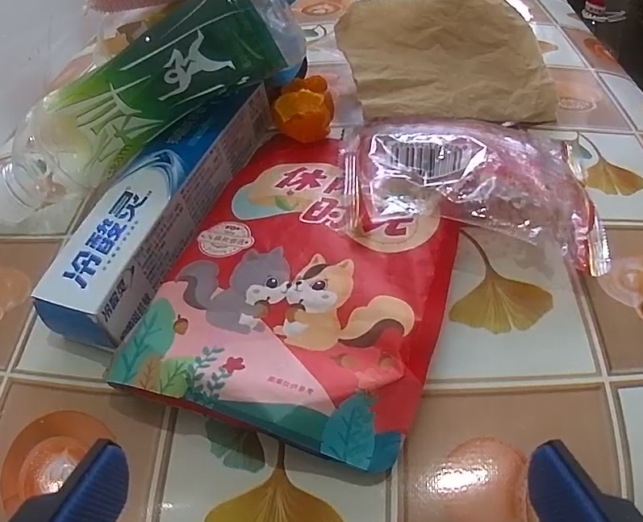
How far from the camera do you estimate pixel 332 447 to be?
0.558 ft

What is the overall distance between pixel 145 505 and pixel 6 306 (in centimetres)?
15.7

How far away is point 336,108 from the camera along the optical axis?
35.2 centimetres

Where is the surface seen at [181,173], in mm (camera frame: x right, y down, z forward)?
(-77, -49, 265)

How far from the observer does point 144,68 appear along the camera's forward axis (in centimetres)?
25.5

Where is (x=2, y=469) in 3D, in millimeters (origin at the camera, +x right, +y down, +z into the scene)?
(-153, 95, 185)

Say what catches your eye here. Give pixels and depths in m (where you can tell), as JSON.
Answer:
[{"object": "orange peel", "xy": [300, 110], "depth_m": 0.310}, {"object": "crumpled clear-pink wrapper", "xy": [475, 181]}, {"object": "brown paper bag", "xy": [450, 52], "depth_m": 0.317}, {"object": "blue toothpaste box", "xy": [152, 236], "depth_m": 0.240}, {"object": "tiled table", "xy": [549, 422], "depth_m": 0.182}, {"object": "green-labelled plastic bottle", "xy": [152, 92], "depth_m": 0.260}]

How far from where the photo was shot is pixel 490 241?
25.1cm

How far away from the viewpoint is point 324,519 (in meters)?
0.168

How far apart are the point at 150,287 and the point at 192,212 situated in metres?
0.052

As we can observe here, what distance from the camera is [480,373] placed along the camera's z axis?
0.658 feet

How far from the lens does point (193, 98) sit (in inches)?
10.67

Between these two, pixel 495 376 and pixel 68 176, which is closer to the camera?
pixel 495 376

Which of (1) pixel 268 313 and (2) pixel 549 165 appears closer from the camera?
(1) pixel 268 313

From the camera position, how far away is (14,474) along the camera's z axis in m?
0.184

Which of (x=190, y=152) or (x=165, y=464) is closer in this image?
(x=165, y=464)

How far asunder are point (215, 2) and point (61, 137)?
0.393 ft

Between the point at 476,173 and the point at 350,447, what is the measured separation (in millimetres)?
147
